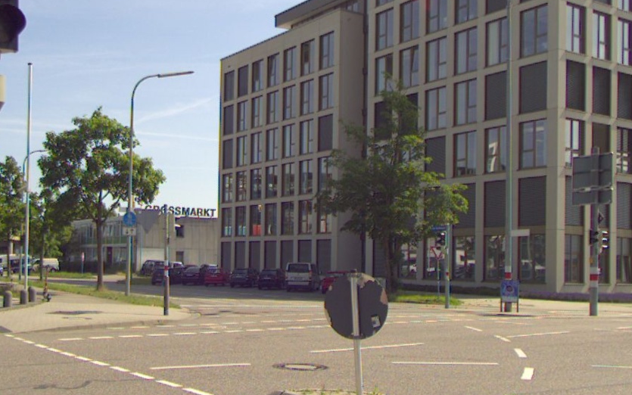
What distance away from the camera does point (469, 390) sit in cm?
837

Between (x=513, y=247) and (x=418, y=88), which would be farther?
(x=418, y=88)

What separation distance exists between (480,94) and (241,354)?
45613mm

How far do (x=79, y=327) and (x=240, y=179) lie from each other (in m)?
63.3

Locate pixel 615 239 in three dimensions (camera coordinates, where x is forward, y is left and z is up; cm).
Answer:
(5356, -1969, -283)

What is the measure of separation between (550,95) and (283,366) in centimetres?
4321

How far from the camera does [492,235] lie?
5255 cm

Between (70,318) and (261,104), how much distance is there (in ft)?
195

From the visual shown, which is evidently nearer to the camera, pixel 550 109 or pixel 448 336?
pixel 448 336

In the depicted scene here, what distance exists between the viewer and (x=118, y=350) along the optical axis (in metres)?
10.9

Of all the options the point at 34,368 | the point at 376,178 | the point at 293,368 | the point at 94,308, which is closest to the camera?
the point at 34,368

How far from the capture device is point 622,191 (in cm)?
5411

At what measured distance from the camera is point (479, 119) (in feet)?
176

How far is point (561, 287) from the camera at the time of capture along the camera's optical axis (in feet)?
149

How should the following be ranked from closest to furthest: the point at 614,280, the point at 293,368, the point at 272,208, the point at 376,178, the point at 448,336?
the point at 293,368 < the point at 448,336 < the point at 376,178 < the point at 614,280 < the point at 272,208

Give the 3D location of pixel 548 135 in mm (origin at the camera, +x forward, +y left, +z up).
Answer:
(49541, -14142, 3621)

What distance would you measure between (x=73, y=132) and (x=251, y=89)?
45.3 meters

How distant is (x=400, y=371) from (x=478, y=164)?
4513 centimetres

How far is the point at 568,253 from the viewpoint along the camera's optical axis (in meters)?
50.8

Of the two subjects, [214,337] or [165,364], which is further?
[214,337]

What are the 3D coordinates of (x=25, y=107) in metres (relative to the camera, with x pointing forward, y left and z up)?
(27.53, 11.14, 3.38)

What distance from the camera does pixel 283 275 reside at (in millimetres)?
49734

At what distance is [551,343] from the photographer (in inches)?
554
